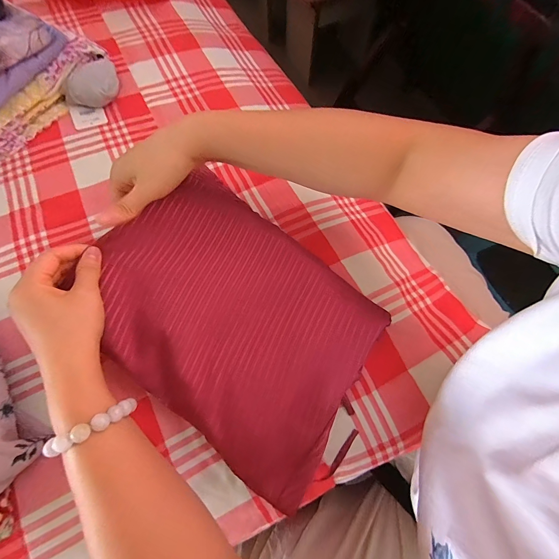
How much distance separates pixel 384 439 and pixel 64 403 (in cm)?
31.1

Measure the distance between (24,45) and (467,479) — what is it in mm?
727

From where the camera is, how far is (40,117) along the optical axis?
46.3 centimetres

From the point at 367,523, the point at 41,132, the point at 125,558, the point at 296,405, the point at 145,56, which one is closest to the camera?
the point at 125,558

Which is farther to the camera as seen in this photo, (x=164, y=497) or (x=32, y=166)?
(x=32, y=166)

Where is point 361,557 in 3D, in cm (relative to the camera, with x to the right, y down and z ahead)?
(10.4, 35.5, 37.5)

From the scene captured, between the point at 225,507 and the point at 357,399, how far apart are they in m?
0.18

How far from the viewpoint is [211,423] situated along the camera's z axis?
27.6 centimetres

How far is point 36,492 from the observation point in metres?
0.32

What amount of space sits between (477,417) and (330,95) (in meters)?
1.41

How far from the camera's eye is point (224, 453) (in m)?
0.27

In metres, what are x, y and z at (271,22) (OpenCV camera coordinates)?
(-0.032, -1.002, 1.146)

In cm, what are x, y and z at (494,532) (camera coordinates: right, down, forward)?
(13.6, 16.1, 18.6)

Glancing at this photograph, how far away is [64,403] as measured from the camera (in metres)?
0.23

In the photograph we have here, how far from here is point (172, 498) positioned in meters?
0.23

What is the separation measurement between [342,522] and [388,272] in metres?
0.35

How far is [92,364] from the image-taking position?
0.829 feet

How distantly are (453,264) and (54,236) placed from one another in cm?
60.7

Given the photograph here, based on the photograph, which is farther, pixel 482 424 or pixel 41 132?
pixel 41 132

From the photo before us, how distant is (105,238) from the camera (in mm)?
311

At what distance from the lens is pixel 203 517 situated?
0.799 feet

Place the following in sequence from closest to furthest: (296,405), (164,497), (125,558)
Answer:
(125,558) < (164,497) < (296,405)

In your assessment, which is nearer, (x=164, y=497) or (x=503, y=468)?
(x=503, y=468)
